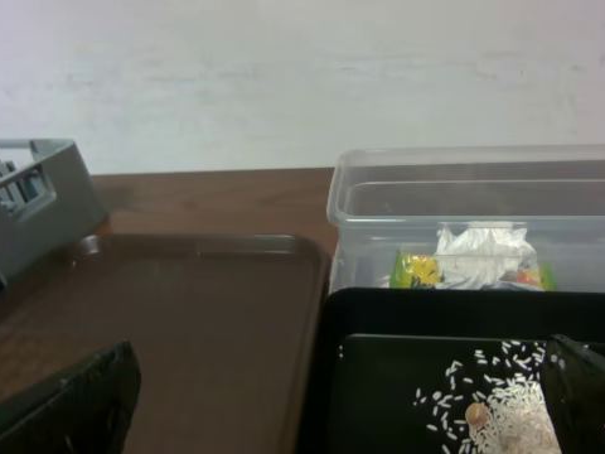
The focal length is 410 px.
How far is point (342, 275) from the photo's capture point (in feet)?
1.234

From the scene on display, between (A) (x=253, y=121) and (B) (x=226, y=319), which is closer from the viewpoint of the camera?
(B) (x=226, y=319)

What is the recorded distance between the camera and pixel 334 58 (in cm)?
53.8

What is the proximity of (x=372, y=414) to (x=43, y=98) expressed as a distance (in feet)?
2.092

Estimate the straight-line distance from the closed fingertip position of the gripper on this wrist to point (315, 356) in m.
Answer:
0.197

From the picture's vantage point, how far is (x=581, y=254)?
0.368m

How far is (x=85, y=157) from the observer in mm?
665

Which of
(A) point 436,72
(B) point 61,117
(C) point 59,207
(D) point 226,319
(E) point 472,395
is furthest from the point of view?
(B) point 61,117

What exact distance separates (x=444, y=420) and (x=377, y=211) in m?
0.197

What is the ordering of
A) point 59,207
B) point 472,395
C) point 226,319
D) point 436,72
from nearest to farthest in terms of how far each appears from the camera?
point 472,395, point 226,319, point 59,207, point 436,72

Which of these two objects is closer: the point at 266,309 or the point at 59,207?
the point at 266,309

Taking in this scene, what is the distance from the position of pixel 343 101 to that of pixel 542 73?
26.4 centimetres

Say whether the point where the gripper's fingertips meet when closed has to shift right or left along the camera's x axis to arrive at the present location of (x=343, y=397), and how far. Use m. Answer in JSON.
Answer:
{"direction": "right", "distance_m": 0.022}

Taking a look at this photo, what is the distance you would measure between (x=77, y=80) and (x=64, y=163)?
188 millimetres

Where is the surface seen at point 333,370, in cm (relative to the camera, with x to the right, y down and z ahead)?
(2.3, 10.3, 29.5)

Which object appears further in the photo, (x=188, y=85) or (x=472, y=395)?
(x=188, y=85)

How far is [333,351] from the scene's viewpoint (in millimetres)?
308

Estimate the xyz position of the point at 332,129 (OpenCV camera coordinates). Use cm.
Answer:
(4.4, -14.1, 58.8)

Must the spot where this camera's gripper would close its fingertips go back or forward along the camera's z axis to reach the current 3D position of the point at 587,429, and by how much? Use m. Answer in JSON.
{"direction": "back", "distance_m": 0.024}

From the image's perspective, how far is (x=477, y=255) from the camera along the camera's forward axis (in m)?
0.323

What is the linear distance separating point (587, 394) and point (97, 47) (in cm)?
66.1

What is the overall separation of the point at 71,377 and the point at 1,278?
408 mm

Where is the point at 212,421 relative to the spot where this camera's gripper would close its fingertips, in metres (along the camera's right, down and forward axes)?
(-0.065, 0.094, 0.179)

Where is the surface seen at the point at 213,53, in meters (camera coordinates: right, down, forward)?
(-0.118, -0.233, 0.556)

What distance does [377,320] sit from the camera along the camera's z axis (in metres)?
0.315

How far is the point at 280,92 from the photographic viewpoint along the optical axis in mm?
571

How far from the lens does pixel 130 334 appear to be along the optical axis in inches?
13.81
